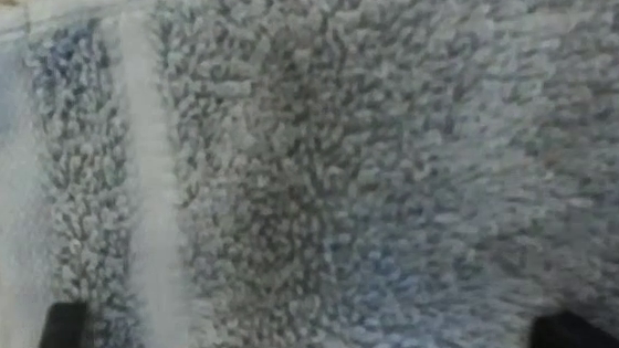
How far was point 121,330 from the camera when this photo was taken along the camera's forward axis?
182mm

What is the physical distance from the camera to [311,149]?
0.175 metres

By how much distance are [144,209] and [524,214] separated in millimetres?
80

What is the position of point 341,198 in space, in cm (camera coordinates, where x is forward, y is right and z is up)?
(17.5, 0.6, -0.5)

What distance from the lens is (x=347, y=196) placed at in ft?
0.574

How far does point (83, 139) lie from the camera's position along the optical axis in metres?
0.180

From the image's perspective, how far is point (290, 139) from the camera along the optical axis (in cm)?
17.5

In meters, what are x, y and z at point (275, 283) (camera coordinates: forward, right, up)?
(0.178, -0.008, -0.024)

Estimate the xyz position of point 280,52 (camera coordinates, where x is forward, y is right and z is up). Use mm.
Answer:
(173, -7, 25)

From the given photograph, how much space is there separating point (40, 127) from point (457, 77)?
0.091 metres

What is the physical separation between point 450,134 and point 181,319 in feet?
0.230

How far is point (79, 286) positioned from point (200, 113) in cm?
4.9

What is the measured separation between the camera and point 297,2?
0.565ft

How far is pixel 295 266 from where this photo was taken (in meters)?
0.177

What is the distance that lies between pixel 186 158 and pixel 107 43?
0.031 metres

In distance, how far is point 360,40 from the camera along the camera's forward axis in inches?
6.77

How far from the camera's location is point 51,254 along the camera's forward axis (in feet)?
0.597
